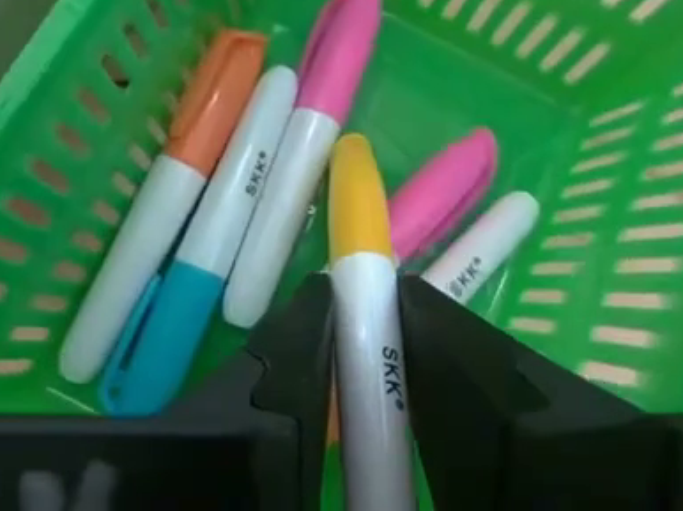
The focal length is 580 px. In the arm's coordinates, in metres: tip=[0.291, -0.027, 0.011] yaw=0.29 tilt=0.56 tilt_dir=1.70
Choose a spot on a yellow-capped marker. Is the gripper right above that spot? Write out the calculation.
Yellow-capped marker: pixel (363, 269)
Going straight down, the gripper lands at: (363, 293)
Gap right in the picture ≈ -0.002 m
Gap up in the picture ≈ 0.005 m
Picture right, in the arm's axes = (cos(yaw), sin(yaw)) = (cos(0.29), sin(0.29)) = (0.958, 0.286)
Picture up, in the arm's axes = (-sin(yaw), cos(yaw)) = (-0.286, 0.958)
Move = gap right × picture right + gap up × picture up = -0.002 × (0.958, 0.286) + 0.005 × (-0.286, 0.958) = (-0.003, 0.004) m
New position = tip + move = (0.291, -0.027) + (-0.003, 0.004) = (0.288, -0.023) m
Distance to move = √((-0.003)² + 0.004²) = 0.005 m
Lined up (within 0.02 m)? 0.005 < 0.02, so yes
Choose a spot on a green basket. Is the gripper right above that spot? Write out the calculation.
Green basket: pixel (607, 23)
Going straight down, the gripper lands at: (363, 293)
Gap right in the picture ≈ 0.056 m
Gap up in the picture ≈ 0.058 m
Picture right, in the arm's axes = (cos(yaw), sin(yaw)) = (cos(0.29), sin(0.29)) = (0.958, 0.286)
Picture up, in the arm's axes = (-sin(yaw), cos(yaw)) = (-0.286, 0.958)
Move = gap right × picture right + gap up × picture up = 0.056 × (0.958, 0.286) + 0.058 × (-0.286, 0.958) = (0.037, 0.072) m
New position = tip + move = (0.291, -0.027) + (0.037, 0.072) = (0.328, 0.045) m
Distance to move = √(0.037² + 0.072²) = 0.081 m
Lined up (within 0.02 m)? 0.081 ≥ 0.02, so no
